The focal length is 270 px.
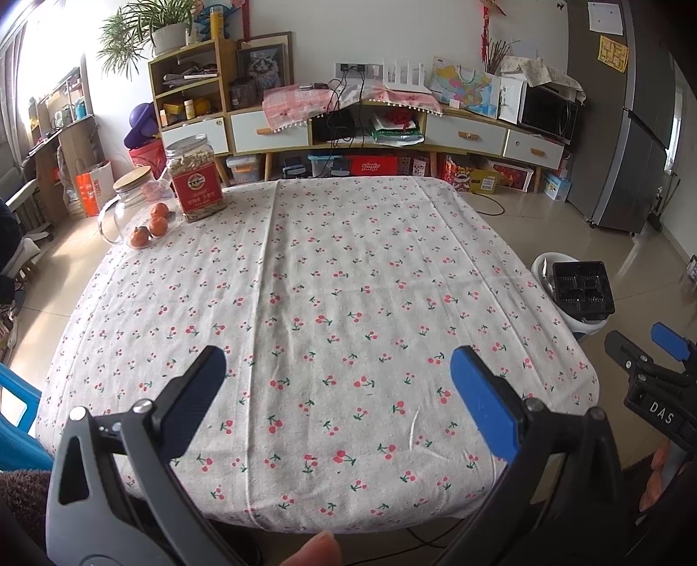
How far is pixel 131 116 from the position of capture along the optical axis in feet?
3.16

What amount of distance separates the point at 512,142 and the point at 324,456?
157.5 cm

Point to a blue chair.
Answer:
[18,414]

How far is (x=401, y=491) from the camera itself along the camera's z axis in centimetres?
15.6

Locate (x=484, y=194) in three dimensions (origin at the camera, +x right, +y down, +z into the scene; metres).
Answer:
(0.787, -0.419, 1.231)

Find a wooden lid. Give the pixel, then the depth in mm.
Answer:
(133,178), 346 mm

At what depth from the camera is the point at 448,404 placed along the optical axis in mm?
213

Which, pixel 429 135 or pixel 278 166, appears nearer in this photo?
pixel 429 135

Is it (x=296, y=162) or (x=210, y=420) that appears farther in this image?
(x=296, y=162)

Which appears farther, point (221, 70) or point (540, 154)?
point (540, 154)

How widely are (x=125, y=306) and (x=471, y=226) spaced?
1.913 ft

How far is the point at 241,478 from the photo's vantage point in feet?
0.53

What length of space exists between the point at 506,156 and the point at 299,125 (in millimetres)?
1105

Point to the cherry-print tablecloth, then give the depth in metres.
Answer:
[331, 279], 0.341 metres

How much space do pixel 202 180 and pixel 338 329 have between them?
357 mm

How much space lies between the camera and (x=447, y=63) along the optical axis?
1.04 m

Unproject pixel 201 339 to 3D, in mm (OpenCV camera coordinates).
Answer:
(-151, 74, 266)

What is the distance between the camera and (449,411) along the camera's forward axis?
0.21m

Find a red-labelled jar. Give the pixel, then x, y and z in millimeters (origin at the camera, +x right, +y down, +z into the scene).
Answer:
[194, 179], at (-252, -167, 406)

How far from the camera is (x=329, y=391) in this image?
0.23 metres

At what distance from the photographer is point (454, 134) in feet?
3.62
